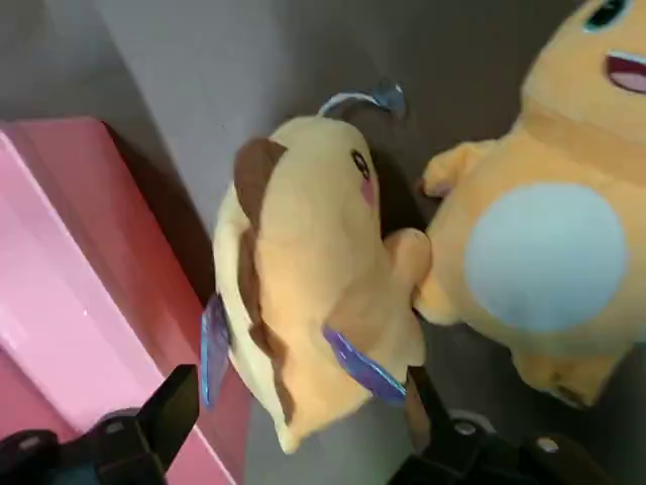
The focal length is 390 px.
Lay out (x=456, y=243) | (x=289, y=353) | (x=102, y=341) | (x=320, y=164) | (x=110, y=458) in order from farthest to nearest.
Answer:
(x=102, y=341) > (x=456, y=243) > (x=289, y=353) > (x=320, y=164) > (x=110, y=458)

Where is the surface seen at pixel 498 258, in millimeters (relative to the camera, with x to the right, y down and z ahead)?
(100, 6, 226)

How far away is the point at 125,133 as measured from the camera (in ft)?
0.96

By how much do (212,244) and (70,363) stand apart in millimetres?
212

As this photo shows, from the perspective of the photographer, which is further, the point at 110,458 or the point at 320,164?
the point at 320,164

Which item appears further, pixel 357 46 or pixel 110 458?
pixel 357 46

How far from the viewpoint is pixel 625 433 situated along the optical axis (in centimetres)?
41.6

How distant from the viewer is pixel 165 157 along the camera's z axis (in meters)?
0.30

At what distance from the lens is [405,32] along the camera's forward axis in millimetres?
259

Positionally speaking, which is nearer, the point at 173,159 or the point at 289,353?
the point at 289,353

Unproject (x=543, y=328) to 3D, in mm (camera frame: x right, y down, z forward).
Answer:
(124, 46, 220)

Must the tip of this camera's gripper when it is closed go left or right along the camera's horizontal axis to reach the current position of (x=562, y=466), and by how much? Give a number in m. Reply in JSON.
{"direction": "right", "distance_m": 0.060}

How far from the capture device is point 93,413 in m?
0.42

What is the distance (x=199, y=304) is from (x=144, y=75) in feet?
0.61

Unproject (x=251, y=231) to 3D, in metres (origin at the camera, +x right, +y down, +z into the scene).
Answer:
(-0.034, -0.008, 0.186)

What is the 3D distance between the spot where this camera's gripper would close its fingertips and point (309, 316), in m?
0.05

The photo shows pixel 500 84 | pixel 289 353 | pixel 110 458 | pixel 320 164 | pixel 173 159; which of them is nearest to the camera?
pixel 110 458

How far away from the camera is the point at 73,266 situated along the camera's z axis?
34.3cm

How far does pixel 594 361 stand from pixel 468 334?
13.6 cm

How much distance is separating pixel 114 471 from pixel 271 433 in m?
0.39

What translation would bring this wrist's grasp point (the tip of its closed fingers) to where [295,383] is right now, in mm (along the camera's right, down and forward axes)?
(-9, 29, 75)

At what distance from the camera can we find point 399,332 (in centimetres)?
24.5

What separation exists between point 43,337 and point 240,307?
29.9cm

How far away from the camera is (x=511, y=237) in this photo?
221 millimetres

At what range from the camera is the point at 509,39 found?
25.9cm

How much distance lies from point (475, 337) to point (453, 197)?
0.17 metres

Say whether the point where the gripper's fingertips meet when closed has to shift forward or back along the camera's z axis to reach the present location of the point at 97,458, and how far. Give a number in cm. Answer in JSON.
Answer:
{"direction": "back", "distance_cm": 7.0}
